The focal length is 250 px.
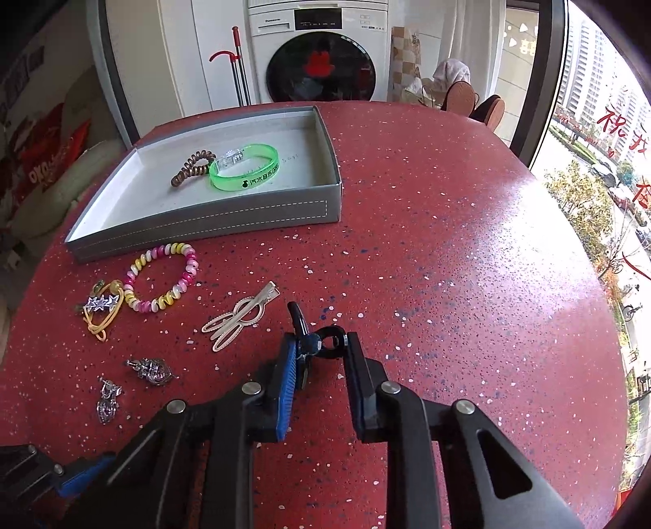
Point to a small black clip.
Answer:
[326, 342]

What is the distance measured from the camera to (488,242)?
0.179 metres

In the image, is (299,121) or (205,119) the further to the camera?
(205,119)

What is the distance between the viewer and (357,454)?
4.06 inches

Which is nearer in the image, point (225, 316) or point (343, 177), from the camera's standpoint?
point (225, 316)

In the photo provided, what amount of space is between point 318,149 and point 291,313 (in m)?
0.208

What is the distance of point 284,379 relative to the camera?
0.081 metres

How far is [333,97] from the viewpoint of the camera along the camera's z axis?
3.081 ft

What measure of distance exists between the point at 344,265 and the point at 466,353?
101 mm

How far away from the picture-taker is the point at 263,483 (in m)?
0.094

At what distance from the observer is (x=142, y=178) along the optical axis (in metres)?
0.267

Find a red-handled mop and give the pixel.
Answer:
(236, 61)

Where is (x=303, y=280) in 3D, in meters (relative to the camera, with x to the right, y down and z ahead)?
(-0.010, 0.002, 0.165)

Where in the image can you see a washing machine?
[321,53]

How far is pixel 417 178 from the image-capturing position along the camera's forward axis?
0.763 ft

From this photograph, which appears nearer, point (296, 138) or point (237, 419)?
point (237, 419)

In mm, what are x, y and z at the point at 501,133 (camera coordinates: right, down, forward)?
(1064, -838, 976)

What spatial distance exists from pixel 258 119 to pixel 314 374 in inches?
12.80

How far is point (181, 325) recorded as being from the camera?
148 millimetres

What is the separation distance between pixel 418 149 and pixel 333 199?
0.187 m
